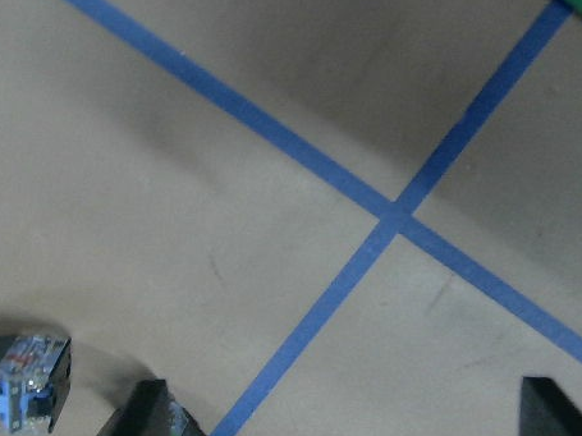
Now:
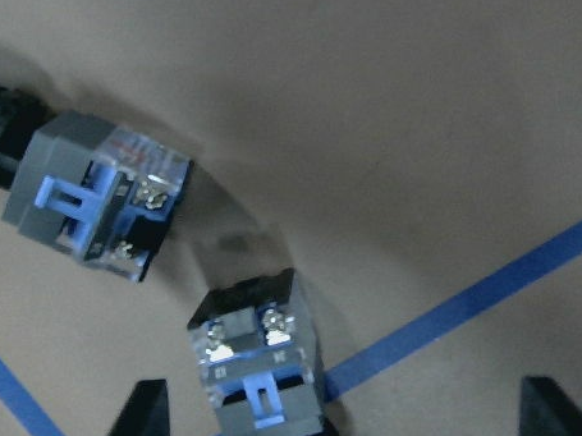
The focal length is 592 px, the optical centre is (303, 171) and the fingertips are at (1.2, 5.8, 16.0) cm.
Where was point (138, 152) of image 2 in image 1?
[25, 357]
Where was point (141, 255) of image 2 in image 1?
[45, 418]
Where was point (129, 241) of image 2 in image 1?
[31, 415]
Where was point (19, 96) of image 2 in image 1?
out of view
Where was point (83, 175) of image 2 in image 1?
out of view
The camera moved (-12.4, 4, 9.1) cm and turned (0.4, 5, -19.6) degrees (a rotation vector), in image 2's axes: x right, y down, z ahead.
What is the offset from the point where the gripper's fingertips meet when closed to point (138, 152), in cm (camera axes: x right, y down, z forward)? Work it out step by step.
Match in image 1: (25, 357)
Lens distortion: small
With the camera's turn undone = (25, 357) rotated by (-0.4, -5, 19.6) degrees = (-91, 252)
Disparity in x = -91 - 138 = -229 px
Pixels from centre = -91 - 303 = -394 px
Depth = (focal length * move right - pixels from centre * move ahead) / disparity = (592 * (-12.4) - (-394) * 9.1) / (-229) = (-7340.8 - (-3585.4)) / (-229) = -3755.4 / (-229) = 16.4 cm
Right of the camera = (x - centre x) * depth / focal length = (138 - 303) * 16.4 / 592 = -4.6 cm
Down from the camera = (y - centre y) * depth / focal length = (152 - 171) * 16.4 / 592 = -0.5 cm
From the fingertips = (right, down, depth) - fingertips = (-4.6, -0.5, 16.4) - (1.2, 5.8, 16.0) = (-5.8, -6.3, 0.4) cm
Between the fingers? no
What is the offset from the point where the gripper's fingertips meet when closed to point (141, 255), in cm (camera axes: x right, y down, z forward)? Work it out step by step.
Match in image 1: (45, 418)
Lens distortion: small
With the camera's turn undone = (45, 418) rotated by (-0.4, -5, 19.6) degrees = (-93, 320)
Disparity in x = -93 - 141 = -234 px
Pixels from centre = -93 - 303 = -396 px
Depth = (focal length * move right - pixels from centre * move ahead) / disparity = (592 * (-12.4) - (-396) * 9.1) / (-234) = (-7340.8 - (-3603.6)) / (-234) = -3737.2 / (-234) = 16.0 cm
Right of the camera = (x - centre x) * depth / focal length = (141 - 303) * 16.0 / 592 = -4.4 cm
Down from the camera = (y - centre y) * depth / focal length = (255 - 171) * 16.0 / 592 = 2.3 cm
From the fingertips = (right, down, depth) - fingertips = (-4.4, 2.3, 16.0) - (1.2, 5.8, 16.0) = (-5.6, -3.5, 0.0) cm
Between the fingers? no
